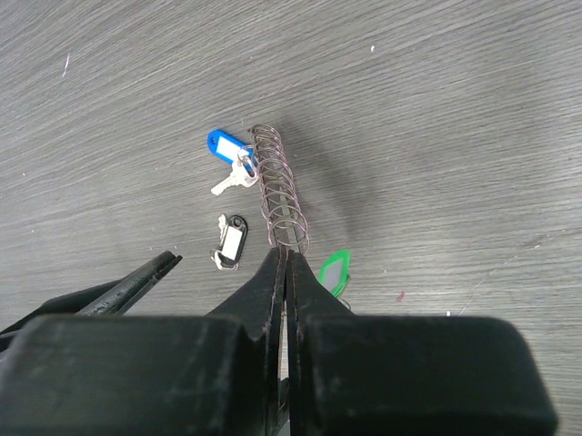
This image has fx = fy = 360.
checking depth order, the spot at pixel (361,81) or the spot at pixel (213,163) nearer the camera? spot at pixel (361,81)
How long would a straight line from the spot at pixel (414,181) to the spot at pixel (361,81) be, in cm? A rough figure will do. 8
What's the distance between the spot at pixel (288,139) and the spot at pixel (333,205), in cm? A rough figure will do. 6
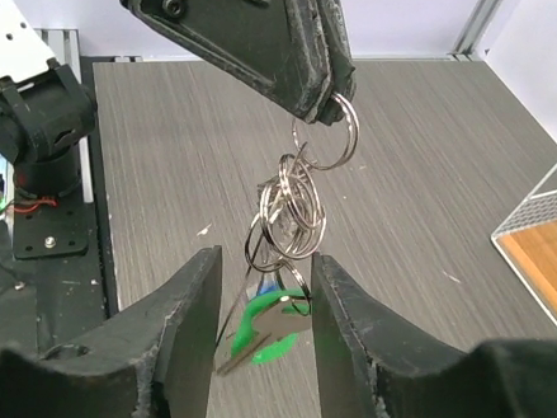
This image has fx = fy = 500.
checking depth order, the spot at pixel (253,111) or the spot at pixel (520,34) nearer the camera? spot at pixel (253,111)
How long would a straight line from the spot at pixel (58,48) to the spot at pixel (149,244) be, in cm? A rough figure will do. 36
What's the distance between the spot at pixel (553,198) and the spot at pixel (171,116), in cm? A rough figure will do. 50
